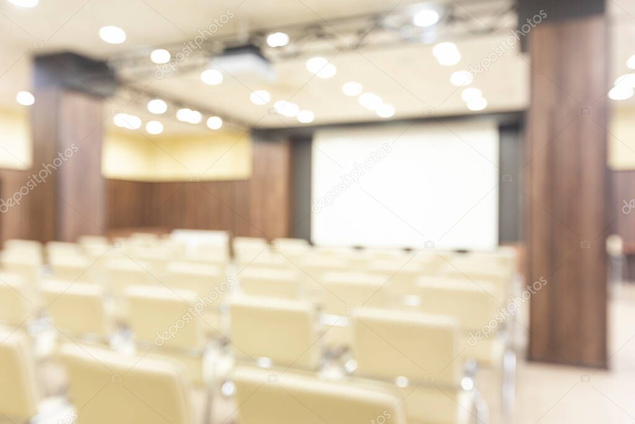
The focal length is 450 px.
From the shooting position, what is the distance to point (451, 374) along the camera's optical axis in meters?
2.39

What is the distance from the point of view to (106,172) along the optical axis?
15.5 meters

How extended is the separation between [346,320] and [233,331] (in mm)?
1065

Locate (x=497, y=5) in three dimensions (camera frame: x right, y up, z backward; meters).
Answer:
(2.44, 2.80, -6.11)

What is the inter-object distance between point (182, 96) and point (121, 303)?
26.8 feet

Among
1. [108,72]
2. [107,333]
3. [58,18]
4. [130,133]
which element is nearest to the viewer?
[107,333]

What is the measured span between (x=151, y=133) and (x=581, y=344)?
15002mm

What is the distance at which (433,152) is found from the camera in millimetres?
12969

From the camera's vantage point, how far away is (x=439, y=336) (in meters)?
2.33

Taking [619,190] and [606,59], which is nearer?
[606,59]

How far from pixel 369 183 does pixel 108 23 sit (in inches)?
339

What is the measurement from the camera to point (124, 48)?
8.08 metres

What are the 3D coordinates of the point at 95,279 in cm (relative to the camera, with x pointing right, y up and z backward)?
(-244, -74, -495)

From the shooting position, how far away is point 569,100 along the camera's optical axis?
471 cm

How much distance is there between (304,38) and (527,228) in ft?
15.0

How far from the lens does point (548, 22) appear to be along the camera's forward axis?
16.3ft

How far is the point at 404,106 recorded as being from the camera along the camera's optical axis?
1155 centimetres

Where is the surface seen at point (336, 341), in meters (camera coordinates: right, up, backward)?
(0.16, -1.07, -3.71)

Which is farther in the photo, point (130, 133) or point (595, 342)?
point (130, 133)

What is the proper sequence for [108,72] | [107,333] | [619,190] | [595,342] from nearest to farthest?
[107,333] → [595,342] → [108,72] → [619,190]

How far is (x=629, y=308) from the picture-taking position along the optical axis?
7.26 meters

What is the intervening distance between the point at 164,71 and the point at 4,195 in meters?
6.26
